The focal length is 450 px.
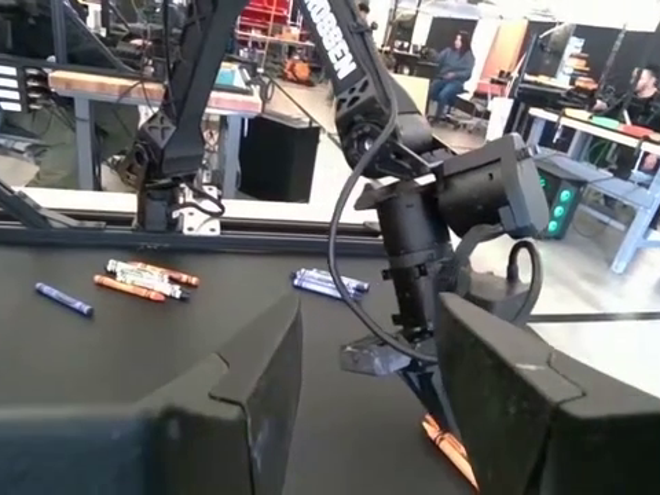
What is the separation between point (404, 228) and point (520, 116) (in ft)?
12.401

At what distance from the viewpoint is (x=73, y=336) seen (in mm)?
427

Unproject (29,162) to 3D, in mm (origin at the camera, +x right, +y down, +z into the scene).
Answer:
(-1645, -464, 2416)

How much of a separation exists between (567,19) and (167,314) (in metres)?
4.159

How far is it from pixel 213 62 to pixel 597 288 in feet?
8.774

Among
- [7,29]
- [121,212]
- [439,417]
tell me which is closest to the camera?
[439,417]

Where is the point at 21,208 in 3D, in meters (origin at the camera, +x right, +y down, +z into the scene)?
(-0.380, -0.048, 0.544)

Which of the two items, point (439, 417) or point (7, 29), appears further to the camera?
point (7, 29)

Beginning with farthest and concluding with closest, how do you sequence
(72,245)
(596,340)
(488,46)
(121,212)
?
(488,46)
(596,340)
(121,212)
(72,245)

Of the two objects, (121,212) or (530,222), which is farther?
(121,212)

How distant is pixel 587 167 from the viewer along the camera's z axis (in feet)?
10.332

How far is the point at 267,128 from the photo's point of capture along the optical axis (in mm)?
2572

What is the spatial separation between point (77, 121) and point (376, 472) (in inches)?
72.40

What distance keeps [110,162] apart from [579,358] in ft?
7.261

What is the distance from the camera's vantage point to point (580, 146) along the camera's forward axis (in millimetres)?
3239

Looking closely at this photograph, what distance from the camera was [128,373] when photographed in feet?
1.300

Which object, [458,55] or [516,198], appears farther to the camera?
[458,55]

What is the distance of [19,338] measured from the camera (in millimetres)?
412

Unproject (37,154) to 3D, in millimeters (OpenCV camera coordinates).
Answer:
(-1599, -509, 2416)

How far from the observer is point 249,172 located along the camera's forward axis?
8.775ft

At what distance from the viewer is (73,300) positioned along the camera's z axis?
0.460 metres

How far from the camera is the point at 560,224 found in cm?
305.5

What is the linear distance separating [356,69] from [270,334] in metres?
0.344
